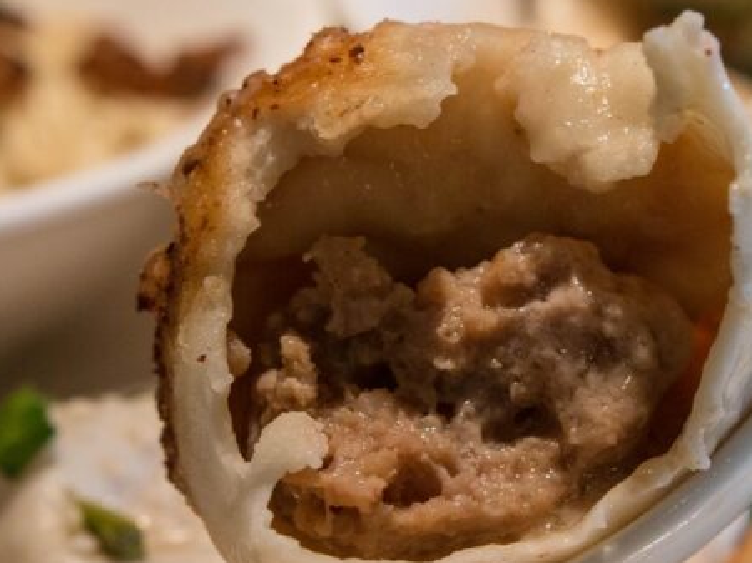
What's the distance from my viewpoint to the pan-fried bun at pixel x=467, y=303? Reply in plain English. Seen from the camera, the pan-fried bun at pixel x=467, y=303 lies at a depth of 16.0 cm.
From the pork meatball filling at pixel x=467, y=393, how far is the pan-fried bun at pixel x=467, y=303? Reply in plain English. The segment joining the pork meatball filling at pixel x=467, y=393 and the pan-fried bun at pixel x=467, y=303 has a length of 0.7 cm.
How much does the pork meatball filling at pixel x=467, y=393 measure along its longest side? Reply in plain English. The object referred to as the pork meatball filling at pixel x=467, y=393 is roughly 3.5 cm long.
